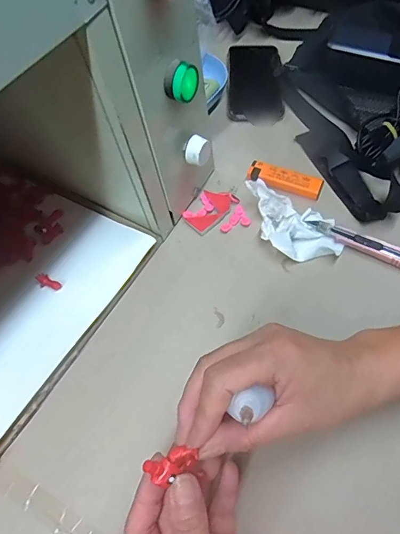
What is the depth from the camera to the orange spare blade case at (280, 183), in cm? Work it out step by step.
Edge pixels: (248, 168), (321, 190)
Actual size parallel to the image plane ~ 8.2 cm
Size in the image = sqrt((321 - 248)**2 + (190 - 168)**2) = 76 px
Focal length ~ 410 px
Distance = focal length * actual size / size in the image = 410 * 8.2 / 76 = 44.2 cm
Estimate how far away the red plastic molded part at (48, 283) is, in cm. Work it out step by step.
Edge pixels: (36, 276), (59, 290)
Actual size parallel to the image plane ~ 2.4 cm
Size in the image = sqrt((59 - 36)**2 + (290 - 276)**2) = 27 px
Distance = focal length * actual size / size in the image = 410 * 2.4 / 27 = 36.4 cm
